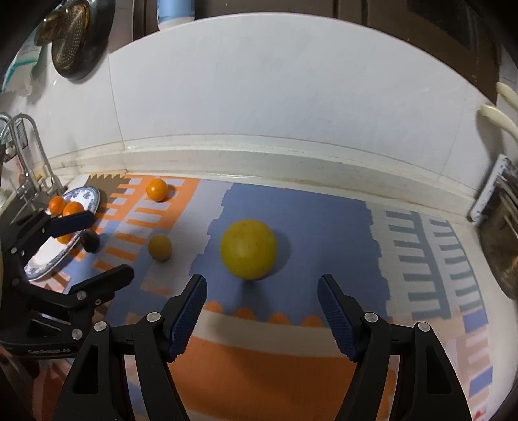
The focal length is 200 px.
the yellow fruit near (249, 244) - width (metres)	0.046
closer one (the small orange fruit near (157, 189), the yellow fruit near (249, 244))	yellow fruit
estimated 3D distance, the small orange fruit near (157, 189) to the yellow fruit near (249, 244) (metres)	0.167
